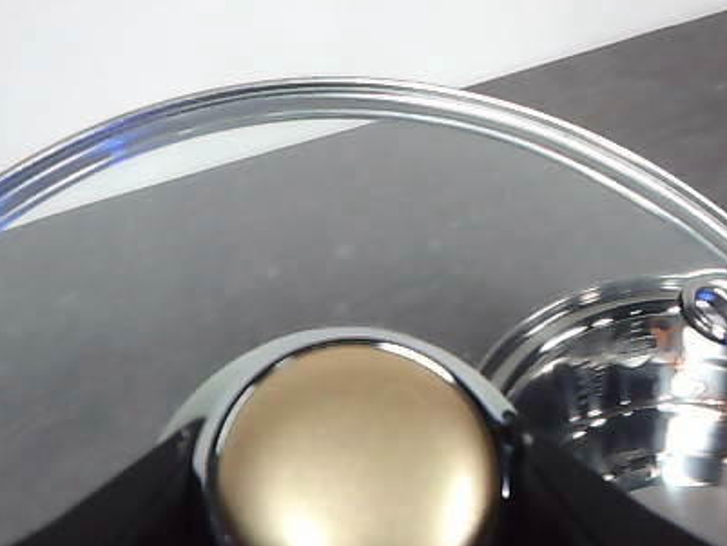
Q: Camera distance of point x=200, y=307? Answer in millimetres.
A: 708
Q: What distance separates the lid near x=126, y=291 from point x=231, y=314? Answer in millimetres.
A: 116
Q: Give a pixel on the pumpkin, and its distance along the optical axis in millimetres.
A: Not in the image
Q: Estimate the distance between the camera and point x=48, y=291. Answer in millimetres.
A: 765
